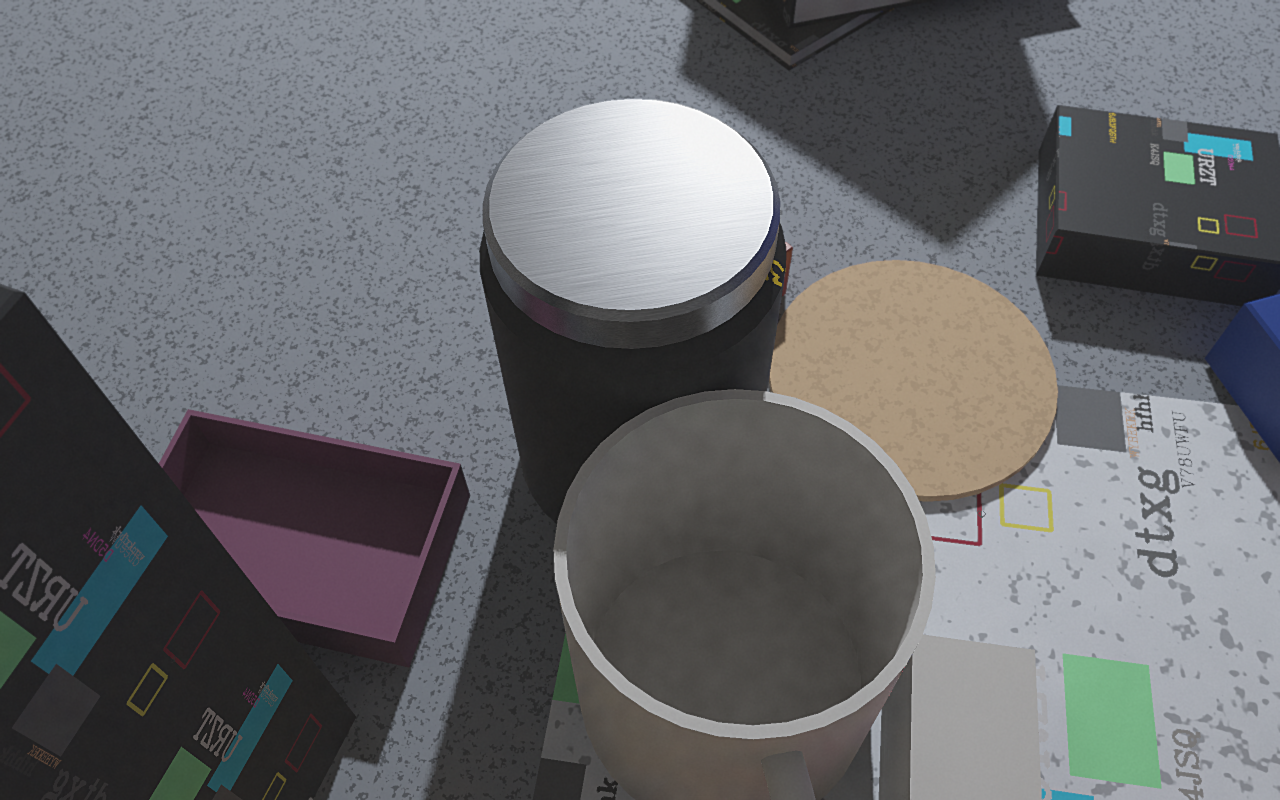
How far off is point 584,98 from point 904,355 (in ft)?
0.626

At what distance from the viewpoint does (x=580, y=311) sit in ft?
0.854

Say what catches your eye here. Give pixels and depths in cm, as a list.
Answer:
- box (1159, 206): 41.2 cm
- jar (625, 274): 26.4 cm

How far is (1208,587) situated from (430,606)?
25.5 cm

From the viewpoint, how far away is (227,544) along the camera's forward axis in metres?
0.368

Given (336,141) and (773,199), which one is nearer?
(773,199)

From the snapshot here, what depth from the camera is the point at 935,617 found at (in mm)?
352

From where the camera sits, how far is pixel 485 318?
1.384 ft

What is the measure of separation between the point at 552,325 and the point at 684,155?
5.9cm

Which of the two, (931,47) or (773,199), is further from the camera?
(931,47)

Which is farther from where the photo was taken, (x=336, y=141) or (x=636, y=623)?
(x=336, y=141)

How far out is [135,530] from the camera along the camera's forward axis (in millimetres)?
203

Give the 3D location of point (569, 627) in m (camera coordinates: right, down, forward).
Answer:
(-0.016, 0.053, 0.252)

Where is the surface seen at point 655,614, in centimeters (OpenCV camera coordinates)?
(0.5, 6.9, 35.0)

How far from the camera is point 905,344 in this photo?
40.6 centimetres

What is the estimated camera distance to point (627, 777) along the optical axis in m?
0.306

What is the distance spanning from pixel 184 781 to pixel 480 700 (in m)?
0.107

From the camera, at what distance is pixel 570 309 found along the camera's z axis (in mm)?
261
